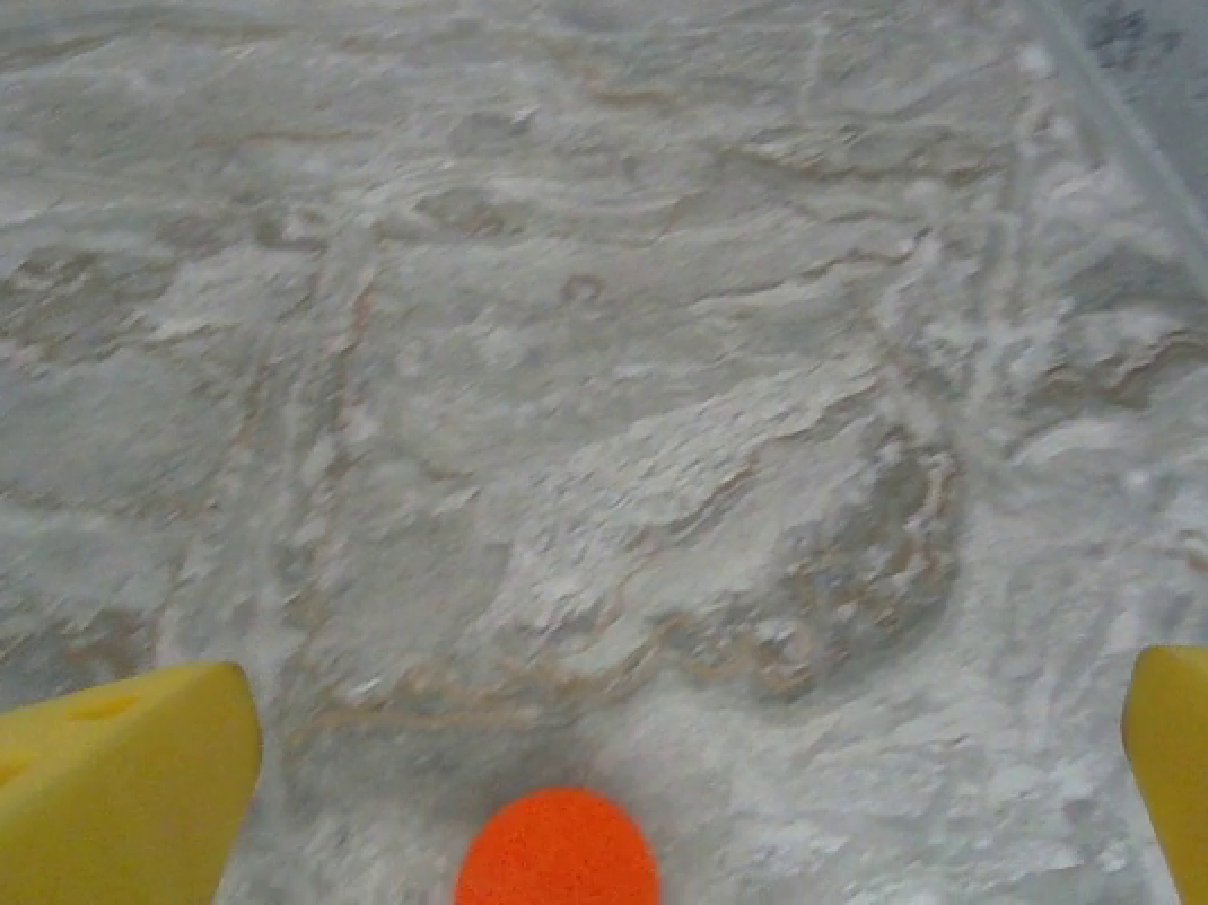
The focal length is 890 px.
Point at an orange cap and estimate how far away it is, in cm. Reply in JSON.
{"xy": [561, 847], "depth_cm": 22.3}
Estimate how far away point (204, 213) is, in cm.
31.0
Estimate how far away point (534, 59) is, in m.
0.358
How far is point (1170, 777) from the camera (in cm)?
8.7
